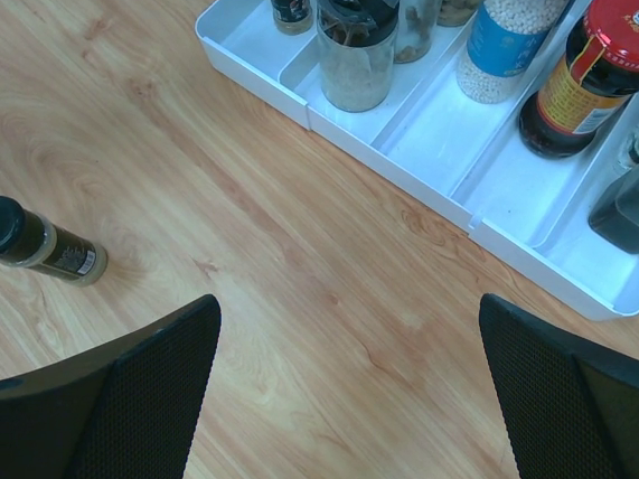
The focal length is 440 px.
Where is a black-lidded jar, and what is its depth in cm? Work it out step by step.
Pixel: (34, 243)
Opposite edges: (32, 270), (56, 226)
Span in the image = √((56 − 32)² + (270 − 226)²) = 50 px
True span ≈ 3.5 cm
Distance = focal length × true span / span in the image = 440 × 3.5 / 50 = 30.8 cm
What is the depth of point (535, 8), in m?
0.306
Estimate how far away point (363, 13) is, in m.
0.303
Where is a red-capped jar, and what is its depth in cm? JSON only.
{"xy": [635, 30], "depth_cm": 27.0}
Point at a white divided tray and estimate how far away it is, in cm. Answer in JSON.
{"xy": [451, 150], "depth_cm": 39.6}
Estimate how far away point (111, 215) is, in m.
0.381
